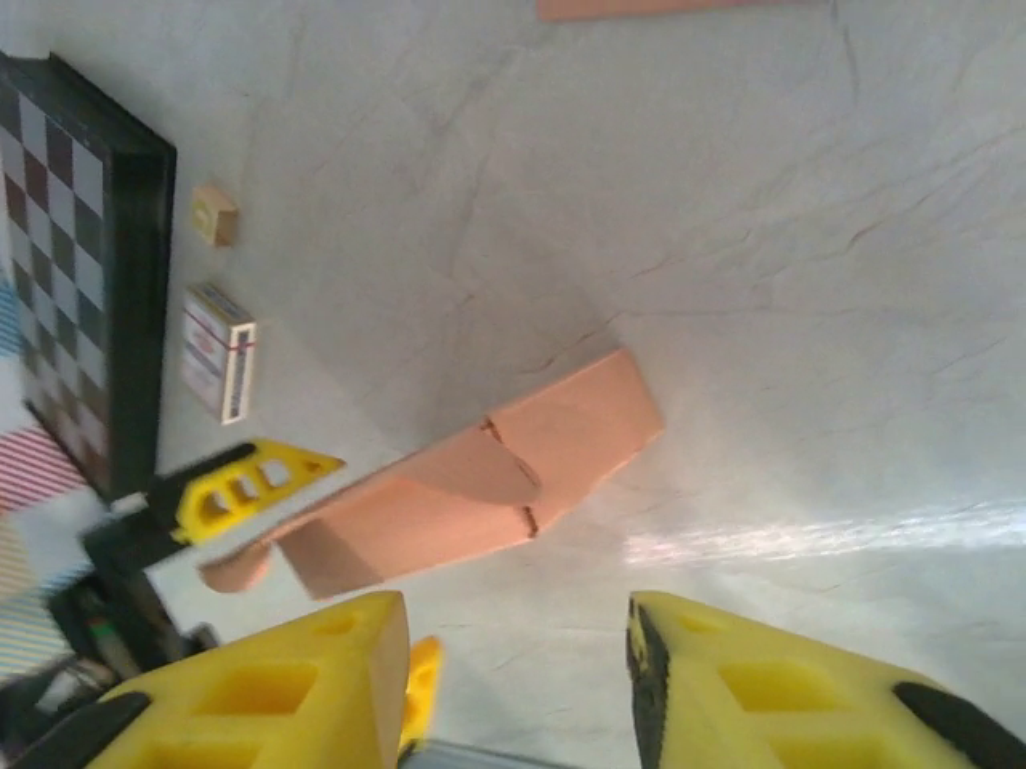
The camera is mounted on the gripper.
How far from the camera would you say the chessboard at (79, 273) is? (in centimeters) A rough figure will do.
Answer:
49cm from the camera.
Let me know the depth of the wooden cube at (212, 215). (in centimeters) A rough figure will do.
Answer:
41cm from the camera.
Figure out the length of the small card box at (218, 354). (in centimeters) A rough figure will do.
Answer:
Estimated 10cm.
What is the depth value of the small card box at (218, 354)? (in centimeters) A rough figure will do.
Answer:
It's about 44cm away.
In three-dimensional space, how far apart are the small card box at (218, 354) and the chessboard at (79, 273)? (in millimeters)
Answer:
Best guess: 154mm.
